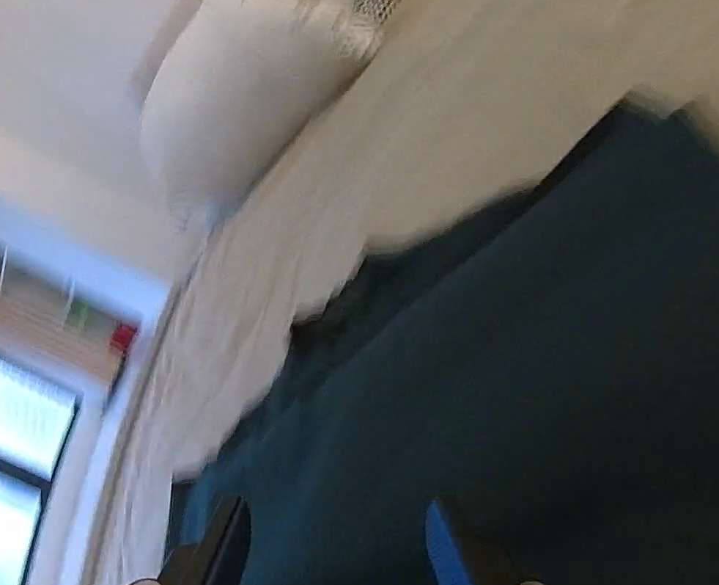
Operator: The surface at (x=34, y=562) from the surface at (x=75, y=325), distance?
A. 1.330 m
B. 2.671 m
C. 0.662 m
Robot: A
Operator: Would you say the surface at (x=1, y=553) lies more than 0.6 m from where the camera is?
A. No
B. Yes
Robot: B
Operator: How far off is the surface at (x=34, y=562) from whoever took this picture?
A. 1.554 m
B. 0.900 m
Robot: A
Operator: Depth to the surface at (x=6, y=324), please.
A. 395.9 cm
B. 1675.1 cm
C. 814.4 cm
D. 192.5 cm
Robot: D
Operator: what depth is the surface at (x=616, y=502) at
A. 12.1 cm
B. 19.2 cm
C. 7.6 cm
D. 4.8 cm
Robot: A
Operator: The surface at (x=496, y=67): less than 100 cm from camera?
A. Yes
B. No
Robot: A
